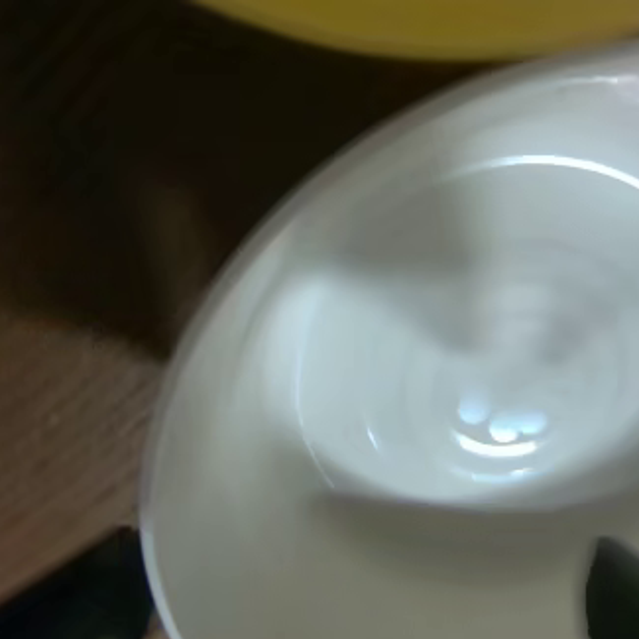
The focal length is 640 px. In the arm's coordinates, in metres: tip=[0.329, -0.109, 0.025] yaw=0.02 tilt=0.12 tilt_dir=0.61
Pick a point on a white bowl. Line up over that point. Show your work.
White bowl: at (341, 602)
Spot straight below the gripper: (344, 475)
Error right in the picture ≈ -0.001 m
Error up in the picture ≈ -0.022 m
Picture right, in the arm's axes = (cos(yaw), sin(yaw)) = (cos(0.02), sin(0.02)) = (1.000, 0.020)
Picture up, in the arm's axes = (-sin(yaw), cos(yaw)) = (-0.020, 1.000)
Move = error right × picture right + error up × picture up = -0.001 × (1.000, 0.020) + (-0.022) × (-0.020, 1.000) = (-0.001, -0.022) m
Goal = tip + move = (0.329, -0.109) + (-0.001, -0.022) = (0.328, -0.131) m
Length of the move = √((-0.001)² + (-0.022)²) = 0.022 m
Lined up to begin with (within 0.02 m)? 0.022 ≥ 0.02, so no
